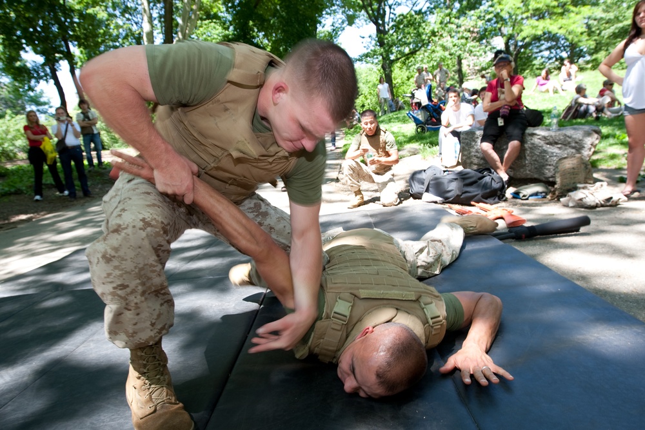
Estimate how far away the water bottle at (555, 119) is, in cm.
591.8
